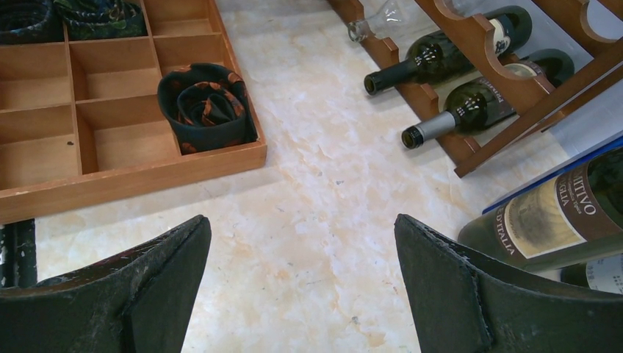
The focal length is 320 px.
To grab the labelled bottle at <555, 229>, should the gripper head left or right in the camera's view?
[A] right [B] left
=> [A] right
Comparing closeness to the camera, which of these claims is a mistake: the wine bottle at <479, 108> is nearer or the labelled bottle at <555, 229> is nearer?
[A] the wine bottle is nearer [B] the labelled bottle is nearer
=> [A] the wine bottle is nearer
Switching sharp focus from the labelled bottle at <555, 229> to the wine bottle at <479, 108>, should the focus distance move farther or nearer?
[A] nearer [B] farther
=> [B] farther
